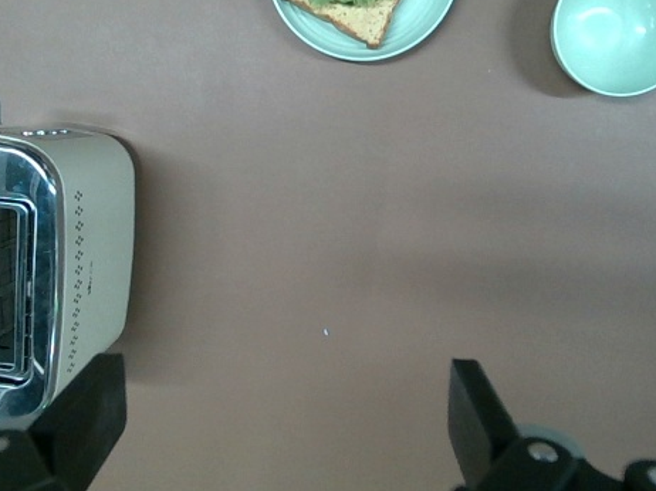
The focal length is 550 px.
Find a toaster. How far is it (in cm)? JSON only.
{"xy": [39, 199], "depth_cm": 44.2}
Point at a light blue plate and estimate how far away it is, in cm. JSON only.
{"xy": [423, 7], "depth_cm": 57.1}
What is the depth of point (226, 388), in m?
0.64
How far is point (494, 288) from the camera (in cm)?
60.9
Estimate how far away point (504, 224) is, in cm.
60.1
